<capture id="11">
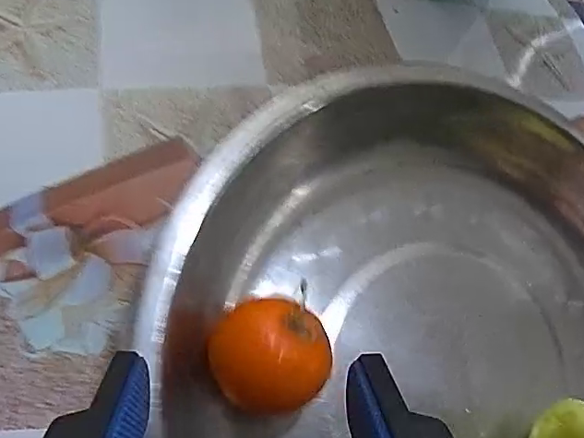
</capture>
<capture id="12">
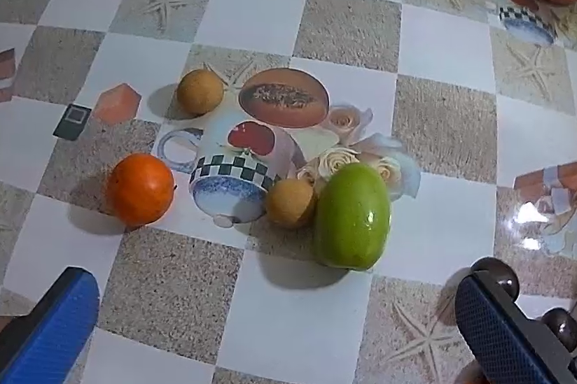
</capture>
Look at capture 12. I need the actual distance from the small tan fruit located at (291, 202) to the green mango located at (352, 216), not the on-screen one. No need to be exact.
approximately 3 centimetres
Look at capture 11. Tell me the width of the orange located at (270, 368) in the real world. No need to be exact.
approximately 4 centimetres
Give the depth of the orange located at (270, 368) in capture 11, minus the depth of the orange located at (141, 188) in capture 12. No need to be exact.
-5 centimetres
